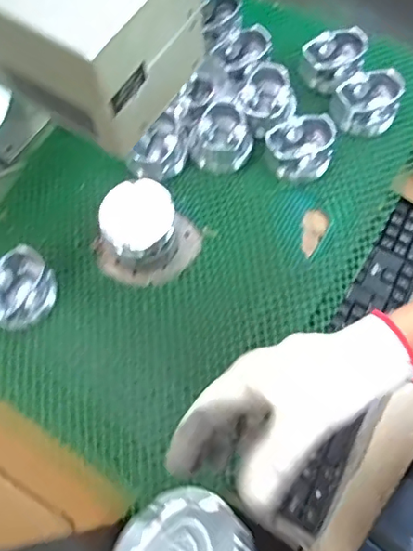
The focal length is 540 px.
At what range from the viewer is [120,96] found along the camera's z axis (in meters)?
0.293

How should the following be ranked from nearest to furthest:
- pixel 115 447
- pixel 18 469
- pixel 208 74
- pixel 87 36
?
pixel 87 36
pixel 115 447
pixel 208 74
pixel 18 469

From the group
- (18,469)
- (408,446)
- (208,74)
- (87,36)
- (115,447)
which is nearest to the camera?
(87,36)

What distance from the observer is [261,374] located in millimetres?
349

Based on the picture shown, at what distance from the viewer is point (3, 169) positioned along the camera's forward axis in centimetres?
70.7

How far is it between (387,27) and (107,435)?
6.392 feet

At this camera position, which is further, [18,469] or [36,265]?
[18,469]

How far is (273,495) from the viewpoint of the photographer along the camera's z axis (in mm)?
299

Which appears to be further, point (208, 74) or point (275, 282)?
point (208, 74)

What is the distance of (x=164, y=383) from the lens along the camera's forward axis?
0.590 meters

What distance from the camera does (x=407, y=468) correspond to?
625mm

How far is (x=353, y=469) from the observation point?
638 millimetres

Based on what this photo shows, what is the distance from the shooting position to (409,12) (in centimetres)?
192.2

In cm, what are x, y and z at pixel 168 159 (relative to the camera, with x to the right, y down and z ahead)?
(-4.7, -14.3, 64.7)

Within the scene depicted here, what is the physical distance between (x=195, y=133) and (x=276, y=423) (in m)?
0.434

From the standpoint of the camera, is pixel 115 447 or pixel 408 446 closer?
pixel 115 447

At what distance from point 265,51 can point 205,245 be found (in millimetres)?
284

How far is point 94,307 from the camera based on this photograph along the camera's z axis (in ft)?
2.044

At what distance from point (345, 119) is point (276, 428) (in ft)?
1.572

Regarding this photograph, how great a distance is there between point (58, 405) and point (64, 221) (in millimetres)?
222

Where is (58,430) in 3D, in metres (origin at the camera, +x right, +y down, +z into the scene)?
(-0.158, 0.164, 0.579)

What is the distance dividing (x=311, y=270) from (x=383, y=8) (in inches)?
67.71

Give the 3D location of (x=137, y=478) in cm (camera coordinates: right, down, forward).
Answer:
(-7.0, 20.3, 55.6)
